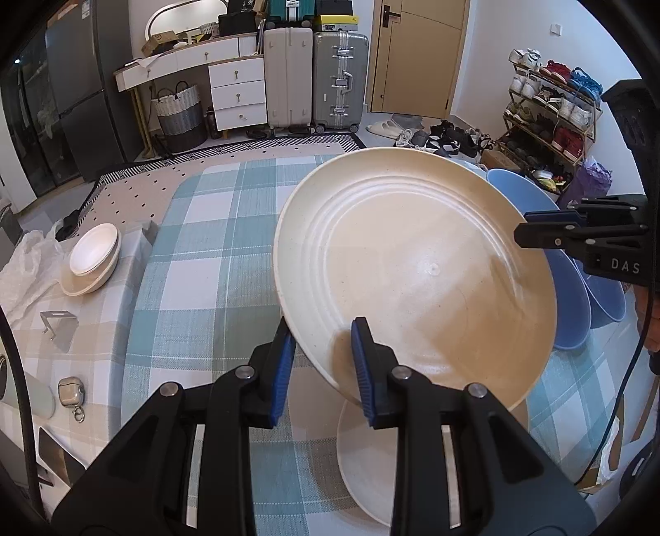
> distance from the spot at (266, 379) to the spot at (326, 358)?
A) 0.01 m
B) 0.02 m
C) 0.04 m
C) 0.04 m
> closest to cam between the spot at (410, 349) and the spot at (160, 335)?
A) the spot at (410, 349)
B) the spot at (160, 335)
A) the spot at (410, 349)
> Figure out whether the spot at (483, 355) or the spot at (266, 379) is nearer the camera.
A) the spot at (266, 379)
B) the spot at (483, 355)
A) the spot at (266, 379)
